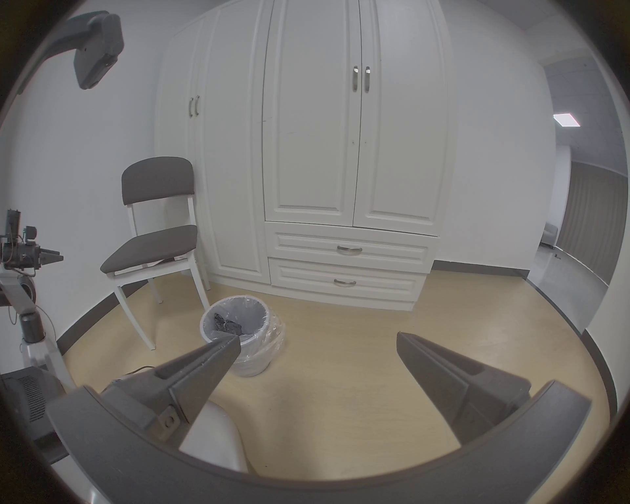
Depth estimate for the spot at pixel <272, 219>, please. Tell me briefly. The camera depth at the spot at pixel <272, 219> is 76.5cm.
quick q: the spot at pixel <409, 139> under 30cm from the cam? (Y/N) N
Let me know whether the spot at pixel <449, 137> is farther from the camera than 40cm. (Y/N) Y
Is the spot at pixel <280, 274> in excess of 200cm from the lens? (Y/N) N
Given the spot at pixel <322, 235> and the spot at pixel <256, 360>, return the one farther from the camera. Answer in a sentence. Of the pair the spot at pixel <322, 235> and the spot at pixel <256, 360>, the one farther out is the spot at pixel <322, 235>.
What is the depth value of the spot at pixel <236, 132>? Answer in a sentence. Seen from the camera, the spot at pixel <236, 132> lies at a depth of 61.7cm.
